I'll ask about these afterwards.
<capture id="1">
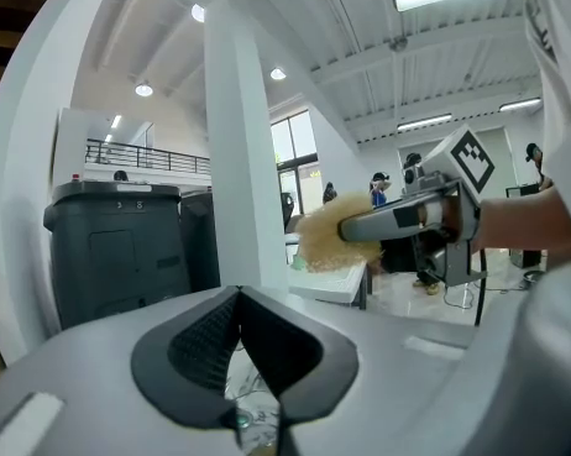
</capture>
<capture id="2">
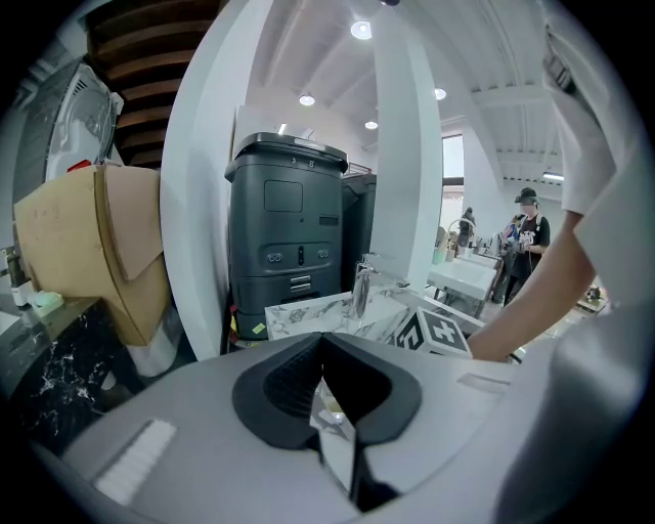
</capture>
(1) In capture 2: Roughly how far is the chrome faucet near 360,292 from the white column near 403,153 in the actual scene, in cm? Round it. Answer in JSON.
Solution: {"result_cm": 59}
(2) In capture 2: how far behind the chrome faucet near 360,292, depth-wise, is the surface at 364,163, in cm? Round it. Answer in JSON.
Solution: {"result_cm": 486}
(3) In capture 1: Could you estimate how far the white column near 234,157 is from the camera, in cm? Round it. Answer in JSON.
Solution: {"result_cm": 69}
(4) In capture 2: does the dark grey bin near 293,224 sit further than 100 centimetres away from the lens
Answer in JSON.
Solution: {"result": false}
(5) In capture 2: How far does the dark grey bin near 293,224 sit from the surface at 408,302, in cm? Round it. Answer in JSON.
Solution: {"result_cm": 52}
